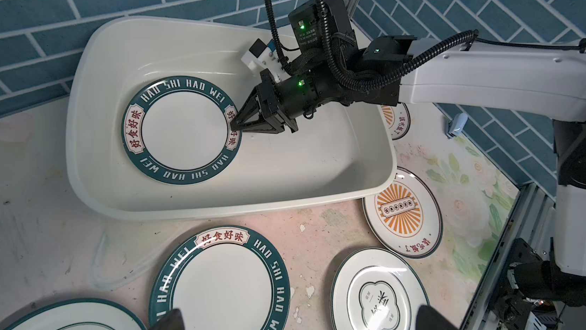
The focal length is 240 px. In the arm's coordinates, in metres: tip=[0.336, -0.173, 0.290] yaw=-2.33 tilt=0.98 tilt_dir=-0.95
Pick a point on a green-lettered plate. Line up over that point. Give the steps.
Green-lettered plate: at (182, 130)
Going straight down, the gripper lands at: (240, 317)
Gap right in the image ≈ -0.127 m
Gap up in the image ≈ 0.262 m
Image right, in the arm's axes = (cos(yaw), sin(yaw)) = (cos(-2.33), sin(-2.33)) = (-0.688, -0.725)
Image up, in the arm's axes = (-sin(yaw), cos(yaw)) = (0.725, -0.688)
Move = gap right × image right + gap up × image up = -0.127 × (-0.688, -0.725) + 0.262 × (0.725, -0.688) = (0.277, -0.088) m
Target = tip + move = (0.336, -0.173) + (0.277, -0.088) = (0.613, -0.261) m
Length of the move = √(0.277² + (-0.088)²) = 0.291 m
Already lined up (within 0.02 m)? 0.291 ≥ 0.02, so no
